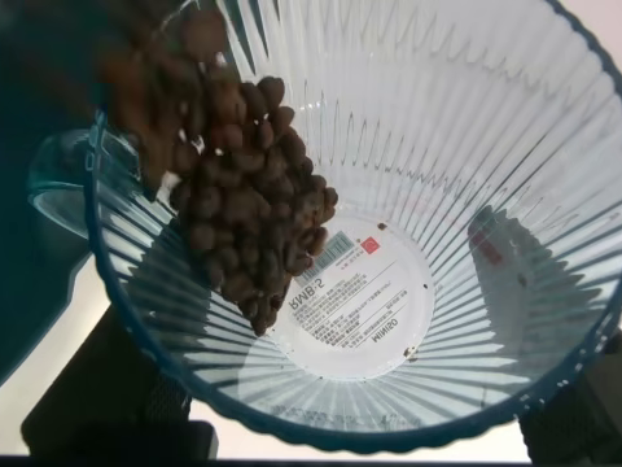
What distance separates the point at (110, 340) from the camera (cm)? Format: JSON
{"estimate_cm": 8.9}
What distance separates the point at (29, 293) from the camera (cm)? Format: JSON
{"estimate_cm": 14.0}
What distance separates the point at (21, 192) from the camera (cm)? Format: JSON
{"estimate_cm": 14.8}
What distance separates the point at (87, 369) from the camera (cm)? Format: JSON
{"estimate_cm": 8.4}
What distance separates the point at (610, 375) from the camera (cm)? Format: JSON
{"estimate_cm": 7.9}
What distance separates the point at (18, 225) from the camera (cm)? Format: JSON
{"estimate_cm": 14.5}
